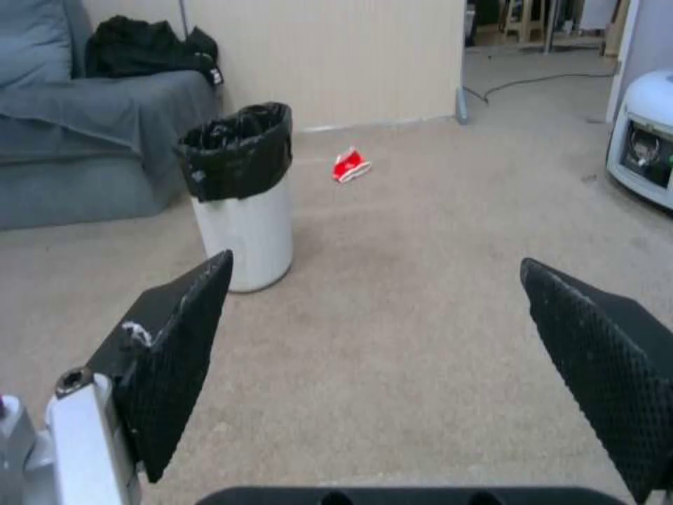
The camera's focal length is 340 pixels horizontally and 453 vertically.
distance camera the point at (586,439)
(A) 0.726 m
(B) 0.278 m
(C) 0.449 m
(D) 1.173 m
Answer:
(C)
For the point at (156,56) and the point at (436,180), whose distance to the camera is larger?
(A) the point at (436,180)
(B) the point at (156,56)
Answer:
(B)
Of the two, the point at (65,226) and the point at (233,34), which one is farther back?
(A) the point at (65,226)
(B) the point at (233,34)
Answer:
(B)
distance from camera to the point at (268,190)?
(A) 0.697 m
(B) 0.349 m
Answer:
(A)
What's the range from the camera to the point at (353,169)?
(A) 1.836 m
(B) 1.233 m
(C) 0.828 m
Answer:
(B)
